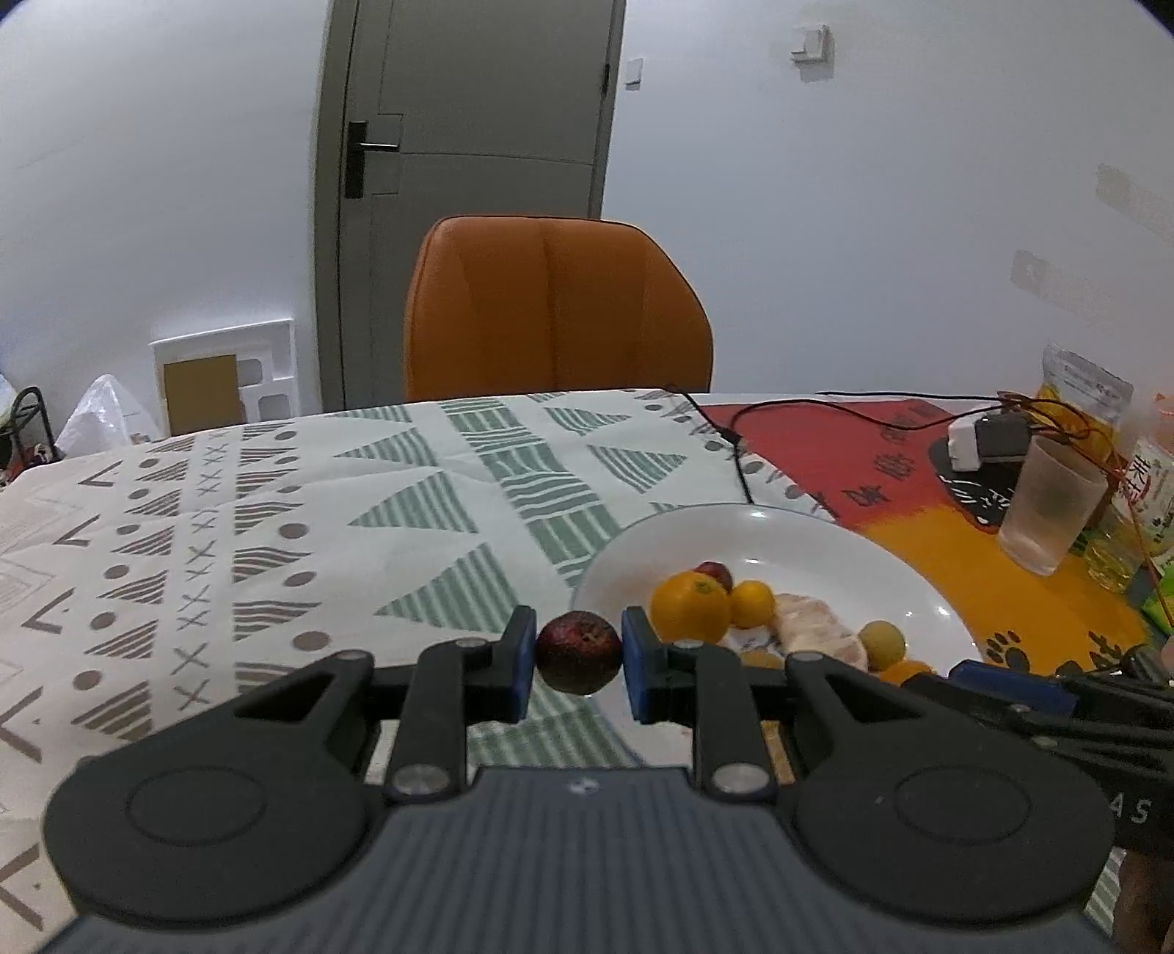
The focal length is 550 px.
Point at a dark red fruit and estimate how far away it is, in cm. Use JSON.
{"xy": [577, 650], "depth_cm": 12.5}
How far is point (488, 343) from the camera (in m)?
0.685
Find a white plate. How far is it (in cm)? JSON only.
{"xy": [792, 551], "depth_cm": 29.5}
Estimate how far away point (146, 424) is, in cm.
117.6
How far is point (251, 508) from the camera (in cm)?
30.8
